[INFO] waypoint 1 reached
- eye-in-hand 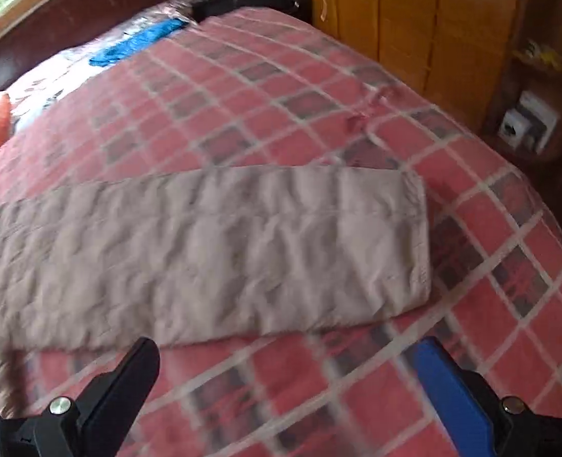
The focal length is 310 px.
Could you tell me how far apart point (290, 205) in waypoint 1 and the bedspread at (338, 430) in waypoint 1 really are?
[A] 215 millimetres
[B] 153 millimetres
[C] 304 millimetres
[B] 153 millimetres
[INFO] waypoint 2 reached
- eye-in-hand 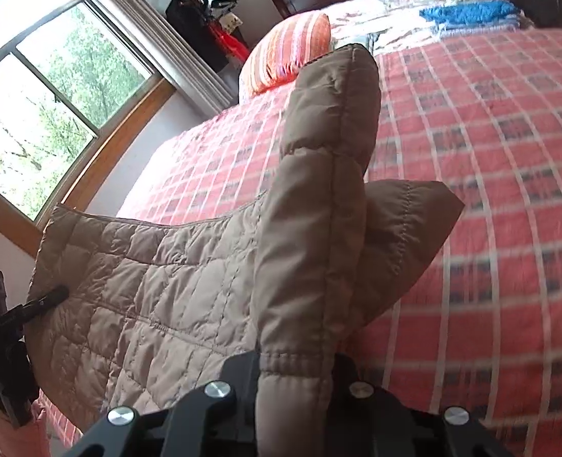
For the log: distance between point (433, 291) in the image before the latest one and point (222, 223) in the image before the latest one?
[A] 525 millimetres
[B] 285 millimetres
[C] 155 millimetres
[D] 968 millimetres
[C] 155 millimetres
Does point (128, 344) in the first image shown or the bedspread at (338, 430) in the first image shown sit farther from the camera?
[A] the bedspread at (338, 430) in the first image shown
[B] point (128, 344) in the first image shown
[B] point (128, 344) in the first image shown
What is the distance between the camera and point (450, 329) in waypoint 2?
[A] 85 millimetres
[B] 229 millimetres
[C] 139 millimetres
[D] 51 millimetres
[B] 229 millimetres
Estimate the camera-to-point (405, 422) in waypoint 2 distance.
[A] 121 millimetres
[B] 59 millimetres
[B] 59 millimetres
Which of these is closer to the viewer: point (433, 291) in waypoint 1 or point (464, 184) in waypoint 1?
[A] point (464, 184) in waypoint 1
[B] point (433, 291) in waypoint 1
[B] point (433, 291) in waypoint 1
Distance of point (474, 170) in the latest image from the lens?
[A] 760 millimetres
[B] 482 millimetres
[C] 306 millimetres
[C] 306 millimetres
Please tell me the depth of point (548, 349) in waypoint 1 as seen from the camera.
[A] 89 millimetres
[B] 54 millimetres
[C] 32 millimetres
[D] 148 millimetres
[D] 148 millimetres
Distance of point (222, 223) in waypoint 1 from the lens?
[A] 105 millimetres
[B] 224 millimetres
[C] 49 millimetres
[B] 224 millimetres
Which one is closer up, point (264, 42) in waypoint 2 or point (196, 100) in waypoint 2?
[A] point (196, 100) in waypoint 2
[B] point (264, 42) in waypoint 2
[B] point (264, 42) in waypoint 2
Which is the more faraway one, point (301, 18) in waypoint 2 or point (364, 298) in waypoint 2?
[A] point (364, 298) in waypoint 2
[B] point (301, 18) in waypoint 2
[B] point (301, 18) in waypoint 2
